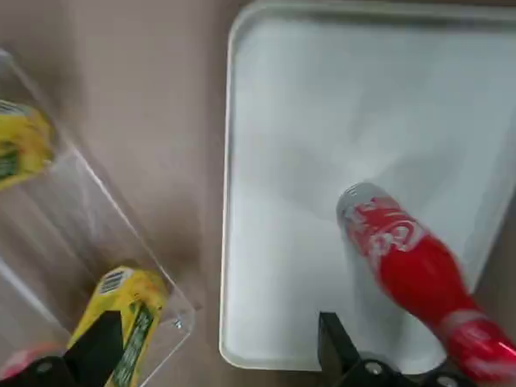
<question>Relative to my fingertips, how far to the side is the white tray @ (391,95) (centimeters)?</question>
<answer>13.7 to the right</answer>
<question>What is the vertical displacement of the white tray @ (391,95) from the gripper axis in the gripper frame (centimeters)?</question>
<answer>13.0 up</answer>
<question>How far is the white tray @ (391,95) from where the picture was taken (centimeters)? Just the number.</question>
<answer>28.9</answer>
